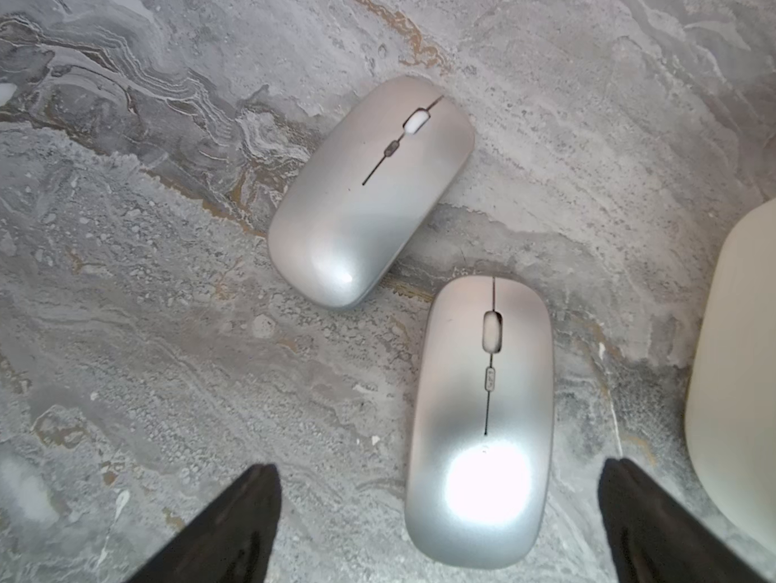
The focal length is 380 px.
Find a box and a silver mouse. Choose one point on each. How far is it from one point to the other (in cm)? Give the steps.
Box: at (755, 381), depth ≈ 12.0 cm
Silver mouse: at (482, 416), depth ≈ 14.8 cm
Offset in the image plane ≈ 8.7 cm
Depth offset = 14.8 − 12.0 = 2.8 cm
Total distance = √(offset in the image plane² + depth offset²) = √(8.7² + 2.8²) = 9.1 cm
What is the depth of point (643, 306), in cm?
18.1
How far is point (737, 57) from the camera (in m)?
0.206
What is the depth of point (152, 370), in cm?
16.7
